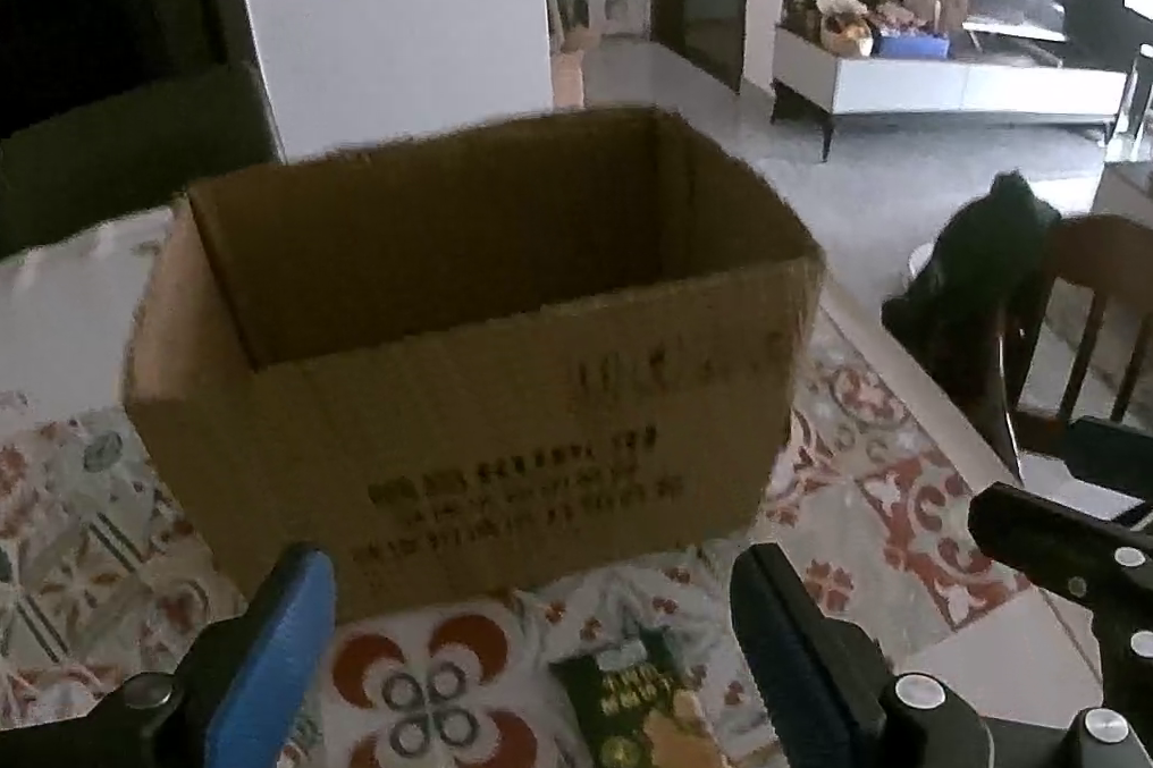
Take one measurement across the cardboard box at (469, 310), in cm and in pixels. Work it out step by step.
True size ~ 20.2 cm
Edges: (438, 137), (520, 587)
Size in pixels = sqrt((520 - 438)**2 + (587 - 137)**2) = 457 px
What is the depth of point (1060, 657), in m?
0.238
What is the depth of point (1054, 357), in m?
1.422
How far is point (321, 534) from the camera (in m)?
0.238
